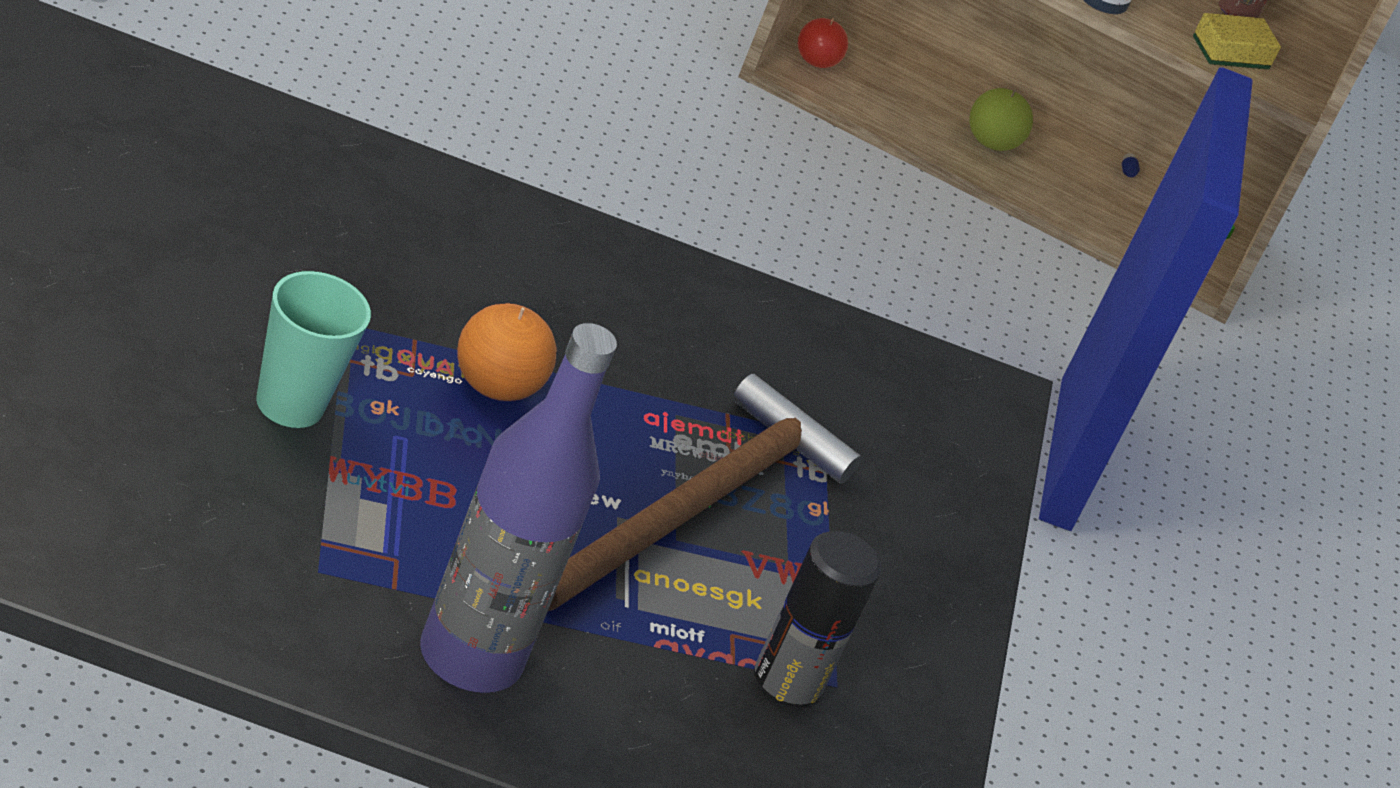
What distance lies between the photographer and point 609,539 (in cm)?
258.9

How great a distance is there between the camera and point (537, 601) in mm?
2421

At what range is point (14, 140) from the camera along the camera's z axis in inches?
108.53

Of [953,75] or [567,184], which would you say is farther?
[953,75]

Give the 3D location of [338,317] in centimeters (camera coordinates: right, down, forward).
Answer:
(-26.6, -5.6, 260.7)

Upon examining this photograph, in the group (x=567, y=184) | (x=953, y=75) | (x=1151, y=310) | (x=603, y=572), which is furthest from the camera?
(x=953, y=75)

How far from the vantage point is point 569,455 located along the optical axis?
7.693 feet

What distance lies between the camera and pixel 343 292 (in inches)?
102.24

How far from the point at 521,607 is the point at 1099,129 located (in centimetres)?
233.0

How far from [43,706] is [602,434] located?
87.3 cm

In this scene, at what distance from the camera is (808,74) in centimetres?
451.4

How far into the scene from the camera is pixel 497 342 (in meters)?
2.660

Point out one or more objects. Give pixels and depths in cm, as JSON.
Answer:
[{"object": "bottle", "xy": [520, 528], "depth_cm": 236.8}, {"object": "can", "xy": [817, 618], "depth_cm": 249.6}]

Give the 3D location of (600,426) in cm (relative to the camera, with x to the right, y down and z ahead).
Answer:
(-7.6, 2.5, 272.1)

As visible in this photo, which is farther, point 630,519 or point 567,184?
point 567,184

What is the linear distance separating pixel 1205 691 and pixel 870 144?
0.932 meters

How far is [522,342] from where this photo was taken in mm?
2663

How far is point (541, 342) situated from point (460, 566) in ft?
0.994
